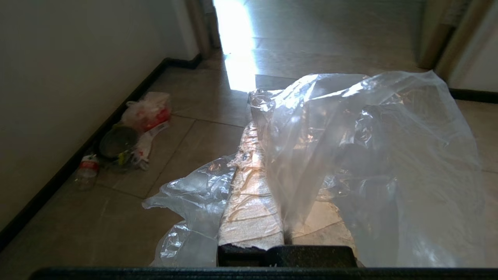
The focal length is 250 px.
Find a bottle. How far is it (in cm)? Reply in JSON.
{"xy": [87, 172], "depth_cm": 93.8}
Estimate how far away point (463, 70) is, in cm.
97.0
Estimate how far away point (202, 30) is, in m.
1.359
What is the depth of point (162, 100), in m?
1.102
